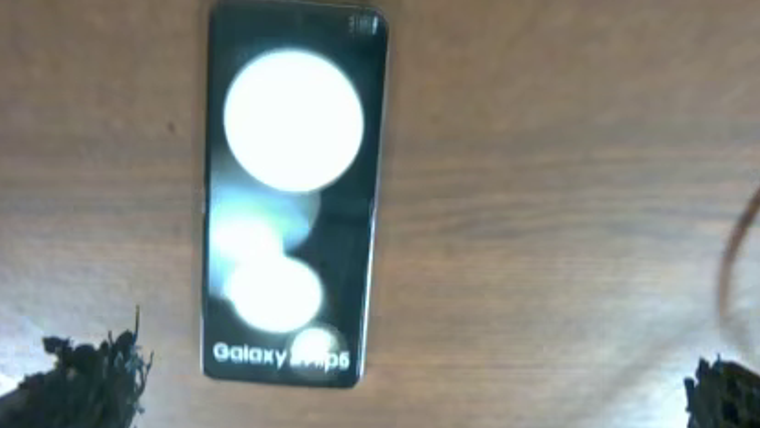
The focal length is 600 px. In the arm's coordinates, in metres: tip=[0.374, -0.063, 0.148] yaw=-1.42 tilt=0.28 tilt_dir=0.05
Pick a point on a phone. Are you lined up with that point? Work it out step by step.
Phone: pixel (298, 48)
Spot straight below the gripper: (413, 188)
Error right in the image ≈ -0.047 m
Error up in the image ≈ 0.058 m
Image right, in the arm's axes = (cos(yaw), sin(yaw)) = (cos(-1.42), sin(-1.42)) = (0.150, -0.989)
Image up, in the arm's axes = (-sin(yaw), cos(yaw)) = (0.989, 0.150)
Move = error right · image right + error up · image up = -0.047 · (0.150, -0.989) + 0.058 · (0.989, 0.150) = (0.050, 0.055) m
Target = tip + move = (0.374, -0.063) + (0.050, 0.055) = (0.424, -0.008) m
Length of the move = √(0.050² + 0.055²) = 0.074 m
Lined up (within 0.02 m)? 0.074 ≥ 0.02, so no
